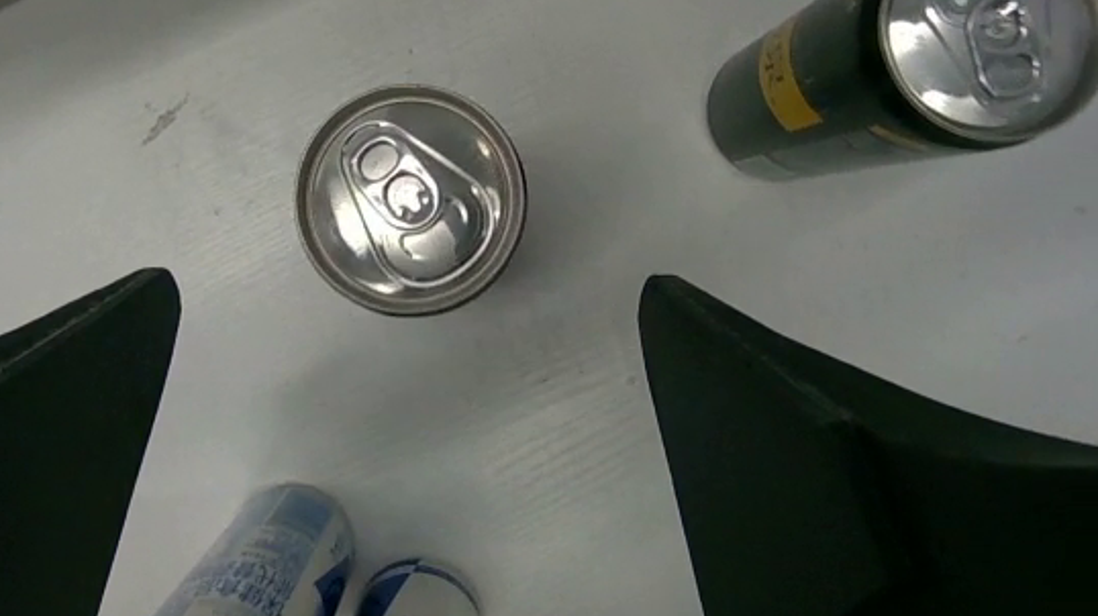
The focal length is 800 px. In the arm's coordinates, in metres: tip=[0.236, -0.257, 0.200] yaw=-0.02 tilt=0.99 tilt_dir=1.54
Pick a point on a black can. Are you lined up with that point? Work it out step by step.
Black can: pixel (956, 47)
Going straight down, the gripper lands at: (412, 287)
Offset right in the picture ≈ 0.126 m
Offset up in the picture ≈ 0.055 m
Picture right, in the arm's axes = (cos(yaw), sin(yaw)) = (cos(-0.02), sin(-0.02)) = (1.000, -0.020)
Picture up, in the arm's axes = (-sin(yaw), cos(yaw)) = (0.020, 1.000)
Move = offset right * picture right + offset up * picture up = 0.126 * (1.000, -0.020) + 0.055 * (0.020, 1.000) = (0.127, 0.052) m
New position = tip + move = (0.236, -0.257) + (0.127, 0.052) = (0.363, -0.205) m
Length of the move = sqrt(0.127^2 + 0.052^2) = 0.137 m
Lined up (within 0.02 m)? 0.137 >= 0.02, so no
